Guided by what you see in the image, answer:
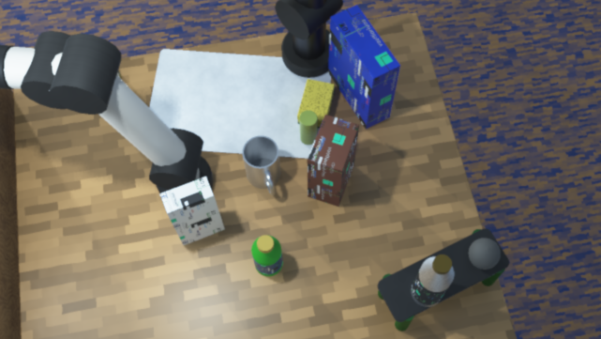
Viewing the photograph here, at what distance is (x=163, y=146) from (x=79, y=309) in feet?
1.199

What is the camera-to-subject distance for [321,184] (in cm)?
138.2

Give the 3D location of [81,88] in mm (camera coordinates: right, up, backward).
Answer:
(-325, 120, -1076)

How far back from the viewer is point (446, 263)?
1129mm

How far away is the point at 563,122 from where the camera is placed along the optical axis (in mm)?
2571

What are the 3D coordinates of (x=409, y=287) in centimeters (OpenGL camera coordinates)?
(19.8, -21.5, -129.1)

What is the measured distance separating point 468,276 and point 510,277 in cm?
111.8

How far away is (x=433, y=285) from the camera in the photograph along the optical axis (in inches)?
45.74

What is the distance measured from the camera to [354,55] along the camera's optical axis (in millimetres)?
1376

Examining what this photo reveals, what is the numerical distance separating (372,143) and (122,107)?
56.0cm

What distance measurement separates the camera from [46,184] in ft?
4.873

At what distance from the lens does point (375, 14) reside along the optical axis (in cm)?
277.8

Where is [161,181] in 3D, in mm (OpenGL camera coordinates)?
(-263, -23, -1368)

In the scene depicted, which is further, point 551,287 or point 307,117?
point 551,287

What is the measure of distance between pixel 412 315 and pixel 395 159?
1.196 feet

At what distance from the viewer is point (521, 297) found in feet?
7.567

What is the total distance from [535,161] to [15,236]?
1.748m

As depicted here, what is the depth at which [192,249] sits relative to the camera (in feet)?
4.668

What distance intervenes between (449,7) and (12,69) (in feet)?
6.571
